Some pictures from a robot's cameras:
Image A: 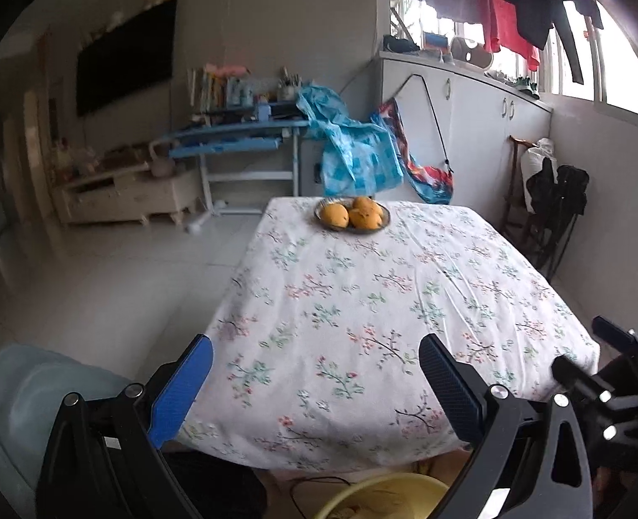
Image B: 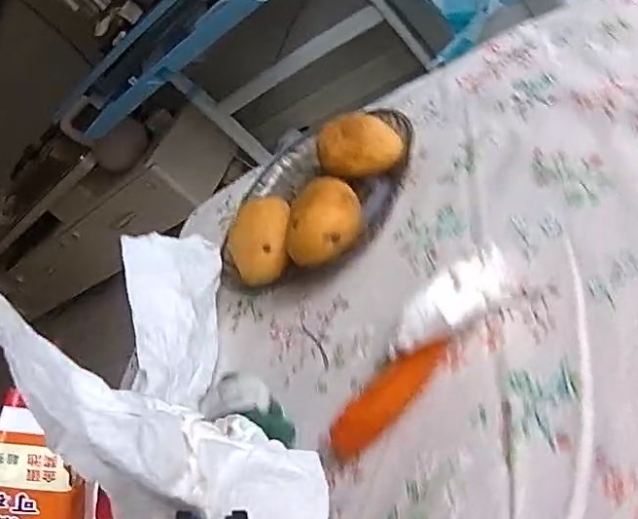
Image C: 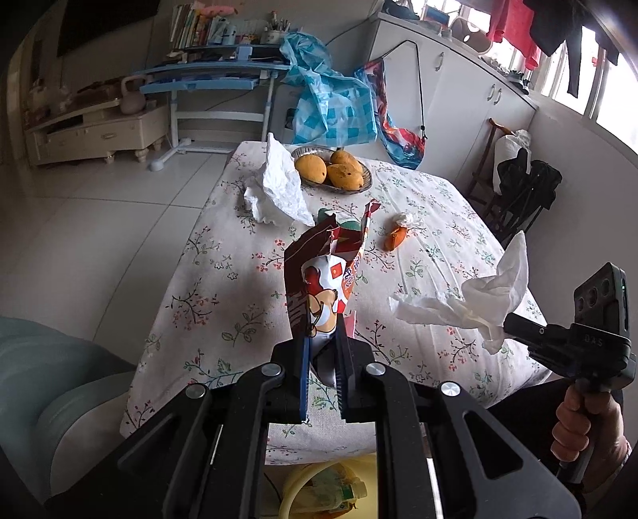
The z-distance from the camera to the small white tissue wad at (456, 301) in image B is 24.1 centimeters.
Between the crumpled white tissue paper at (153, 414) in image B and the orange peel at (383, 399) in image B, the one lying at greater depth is the orange peel.
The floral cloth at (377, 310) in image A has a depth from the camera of 29.0 centimeters.
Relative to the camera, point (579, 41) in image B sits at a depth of 32.0 centimeters.
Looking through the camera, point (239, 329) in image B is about 35.7 centimeters away.
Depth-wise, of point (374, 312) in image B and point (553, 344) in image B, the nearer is point (553, 344) in image B.
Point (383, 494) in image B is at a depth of 20.8 centimeters.
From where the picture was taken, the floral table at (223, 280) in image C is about 21.6 centimeters away.
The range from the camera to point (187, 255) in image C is 23.8 centimeters.
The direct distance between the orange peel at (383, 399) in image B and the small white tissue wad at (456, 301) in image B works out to 5.0 centimeters.
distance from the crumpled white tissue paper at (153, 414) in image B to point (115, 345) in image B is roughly 174.4 centimeters
